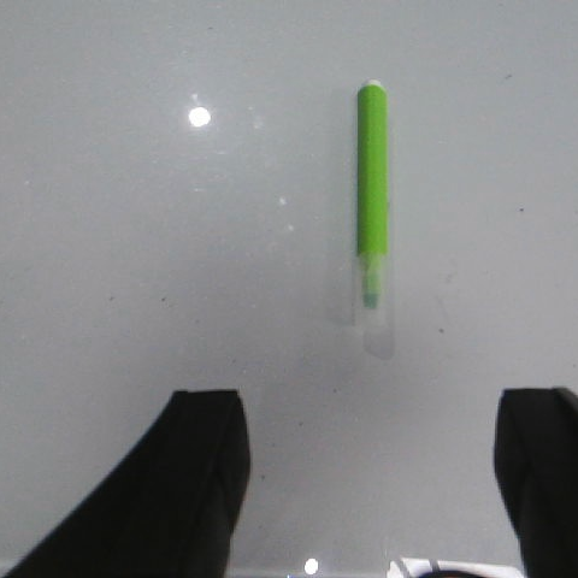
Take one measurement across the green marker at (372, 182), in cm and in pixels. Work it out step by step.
Physical size ≈ 12.4 cm
Edges: (372, 81), (372, 308)
Size in pixels = 308 - 81 = 227 px
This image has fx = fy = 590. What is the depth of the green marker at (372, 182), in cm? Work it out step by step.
Distance from the camera = focal length · physical size / size in pixels = 590 · 12.4 / 227 = 32.2 cm
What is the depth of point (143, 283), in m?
0.30
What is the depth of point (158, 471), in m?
0.09
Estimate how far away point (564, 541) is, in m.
0.08
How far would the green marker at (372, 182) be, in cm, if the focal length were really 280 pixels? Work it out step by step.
Distance from the camera = focal length · physical size / size in pixels = 280 · 12.4 / 227 = 15.3 cm
